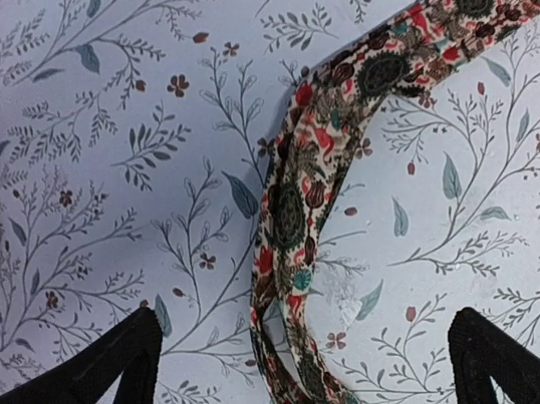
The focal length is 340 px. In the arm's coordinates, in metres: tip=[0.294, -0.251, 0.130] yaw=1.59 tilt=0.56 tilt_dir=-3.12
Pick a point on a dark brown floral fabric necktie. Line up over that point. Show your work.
Dark brown floral fabric necktie: pixel (406, 57)
Going straight down, the gripper lands at: (306, 264)
Error right in the picture ≈ 0.066 m
Error up in the picture ≈ 0.131 m
Picture right, in the arm's axes = (cos(yaw), sin(yaw)) = (cos(1.59), sin(1.59)) = (-0.019, 1.000)
Picture up, in the arm's axes = (-sin(yaw), cos(yaw)) = (-1.000, -0.019)
Move = error right × picture right + error up × picture up = 0.066 × (-0.019, 1.000) + 0.131 × (-1.000, -0.019) = (-0.132, 0.064) m
New position = tip + move = (0.294, -0.251) + (-0.132, 0.064) = (0.162, -0.187) m
Length of the move = √((-0.132)² + 0.064²) = 0.147 m
Lined up before moving (within 0.02 m)? 0.147 ≥ 0.02, so no
